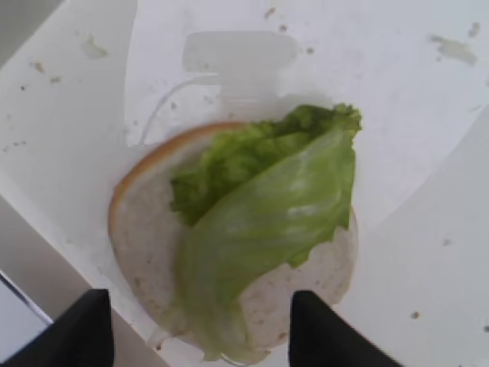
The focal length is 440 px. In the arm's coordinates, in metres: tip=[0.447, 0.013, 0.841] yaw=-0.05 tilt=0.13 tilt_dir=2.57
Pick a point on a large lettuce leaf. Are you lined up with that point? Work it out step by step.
Large lettuce leaf: at (240, 154)
Spot straight below the gripper: (212, 268)
Error right in the image: about 0.008 m
Error up in the image: about 0.039 m
Image right, in the arm's axes = (cos(yaw), sin(yaw)) = (cos(-0.05), sin(-0.05)) = (0.999, -0.050)
Image up, in the arm's axes = (-sin(yaw), cos(yaw)) = (0.050, 0.999)
Move = error right * image right + error up * image up = 0.008 * (0.999, -0.050) + 0.039 * (0.050, 0.999) = (0.010, 0.039) m
Goal = tip + move = (0.447, 0.013) + (0.010, 0.039) = (0.457, 0.052) m
Distance to move = sqrt(0.010^2 + 0.039^2) = 0.040 m
Lined up (within 0.02 m)? 0.040 >= 0.02, so no
